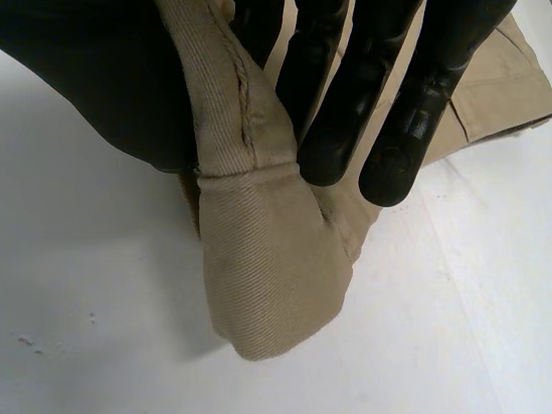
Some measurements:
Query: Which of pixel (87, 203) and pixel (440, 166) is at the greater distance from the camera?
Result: Pixel (440, 166)
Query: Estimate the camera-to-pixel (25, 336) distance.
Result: Roughly 0.105 metres
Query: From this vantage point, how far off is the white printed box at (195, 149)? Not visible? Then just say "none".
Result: none
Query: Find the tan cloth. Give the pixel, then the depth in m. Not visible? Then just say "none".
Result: (267, 278), 0.102 metres
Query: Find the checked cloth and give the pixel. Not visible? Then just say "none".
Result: none
